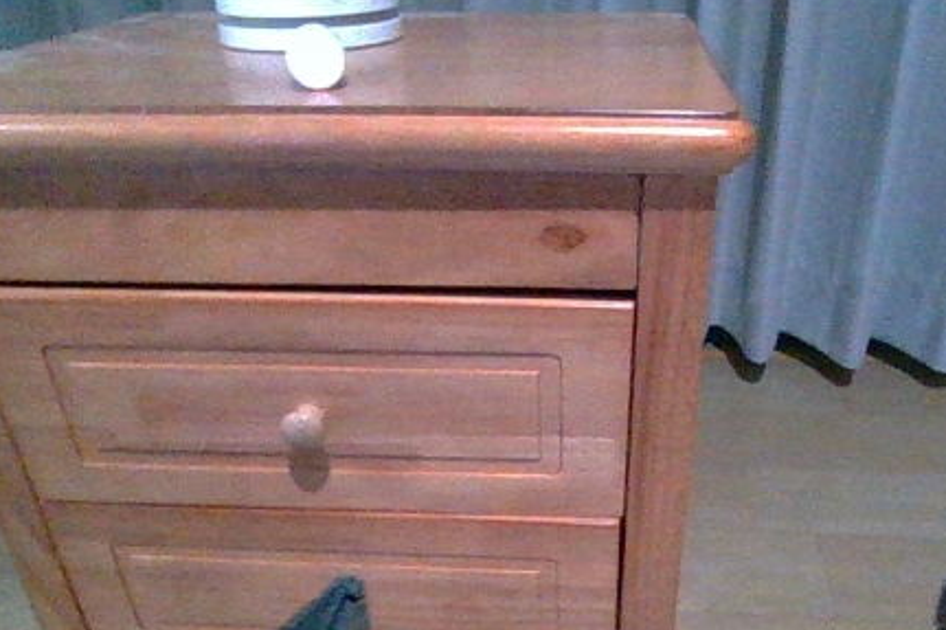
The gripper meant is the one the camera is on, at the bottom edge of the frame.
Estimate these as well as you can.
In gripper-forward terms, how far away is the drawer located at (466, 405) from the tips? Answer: 38.0 cm.
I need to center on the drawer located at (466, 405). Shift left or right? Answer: Left.
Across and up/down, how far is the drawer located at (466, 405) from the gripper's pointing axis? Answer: Left 7.5 cm, then down 18.8 cm.
